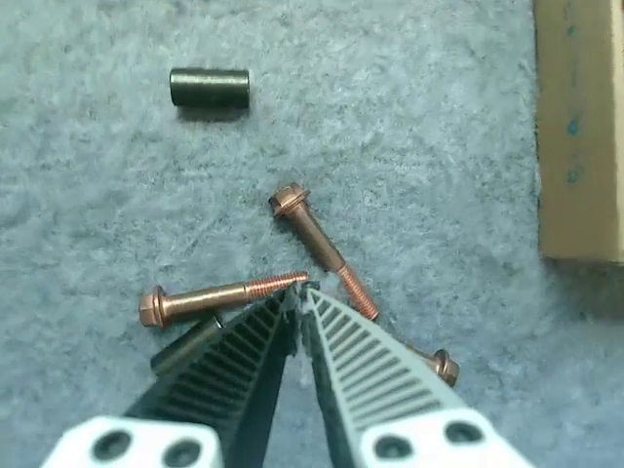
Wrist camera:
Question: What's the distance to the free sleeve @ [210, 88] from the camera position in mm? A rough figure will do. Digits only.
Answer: 202

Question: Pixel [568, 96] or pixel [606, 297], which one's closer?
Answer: pixel [568, 96]

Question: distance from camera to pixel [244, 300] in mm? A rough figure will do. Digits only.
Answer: 202

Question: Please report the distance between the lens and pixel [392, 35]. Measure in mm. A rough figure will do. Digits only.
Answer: 234

